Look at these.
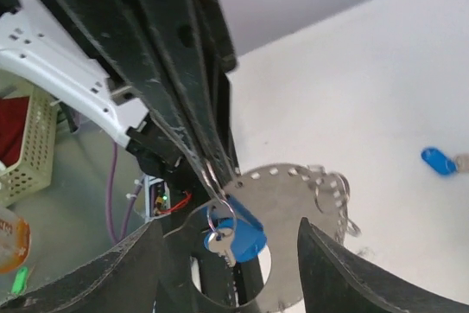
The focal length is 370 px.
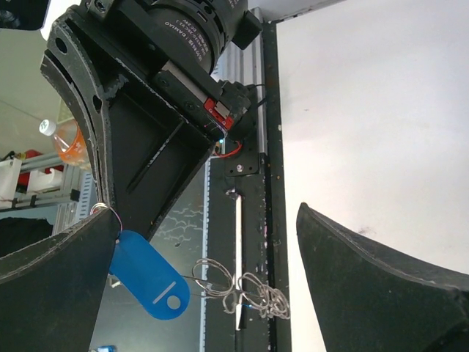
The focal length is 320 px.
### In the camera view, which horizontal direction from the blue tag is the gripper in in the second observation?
right

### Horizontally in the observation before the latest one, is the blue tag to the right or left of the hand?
right

